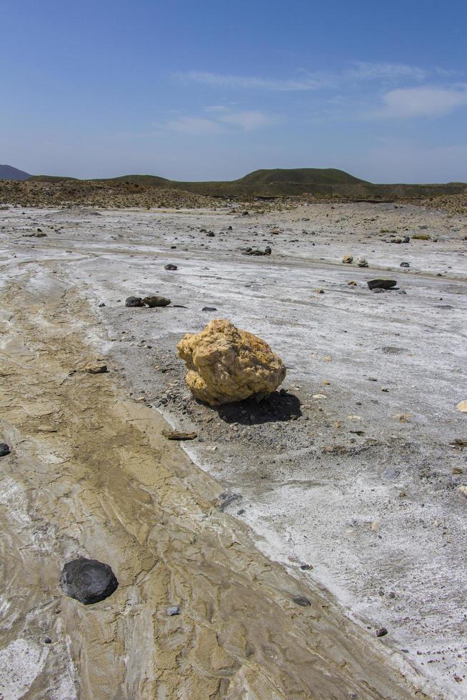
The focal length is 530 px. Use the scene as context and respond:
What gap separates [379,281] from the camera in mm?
11844

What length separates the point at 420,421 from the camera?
5406 mm

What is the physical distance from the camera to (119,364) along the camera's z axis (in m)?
6.99

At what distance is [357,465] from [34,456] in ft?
9.63

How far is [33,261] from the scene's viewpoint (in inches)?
556

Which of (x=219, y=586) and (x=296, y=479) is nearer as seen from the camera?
(x=219, y=586)

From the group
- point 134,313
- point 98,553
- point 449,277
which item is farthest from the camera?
point 449,277

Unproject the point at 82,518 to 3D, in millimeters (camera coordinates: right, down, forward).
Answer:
(-1155, 1292, 4070)

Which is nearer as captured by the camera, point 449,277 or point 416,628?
point 416,628

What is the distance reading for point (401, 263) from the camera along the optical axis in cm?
1549

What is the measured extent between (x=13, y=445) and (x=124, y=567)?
6.82 ft

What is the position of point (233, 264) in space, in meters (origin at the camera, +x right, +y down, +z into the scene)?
(0.01, -2.37, 14.77)

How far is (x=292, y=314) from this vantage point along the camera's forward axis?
369 inches

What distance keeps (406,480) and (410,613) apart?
4.45 ft

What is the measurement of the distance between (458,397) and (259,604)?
3705mm

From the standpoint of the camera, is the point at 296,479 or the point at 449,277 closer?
the point at 296,479

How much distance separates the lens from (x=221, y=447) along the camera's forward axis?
5082mm

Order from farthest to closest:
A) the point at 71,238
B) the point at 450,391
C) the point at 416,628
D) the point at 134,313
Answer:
1. the point at 71,238
2. the point at 134,313
3. the point at 450,391
4. the point at 416,628

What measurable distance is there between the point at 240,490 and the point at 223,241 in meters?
16.5

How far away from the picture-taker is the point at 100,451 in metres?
5.01

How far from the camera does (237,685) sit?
110 inches

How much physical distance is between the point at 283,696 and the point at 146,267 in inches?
467

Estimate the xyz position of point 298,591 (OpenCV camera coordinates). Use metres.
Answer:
(0.42, 1.56, 3.43)
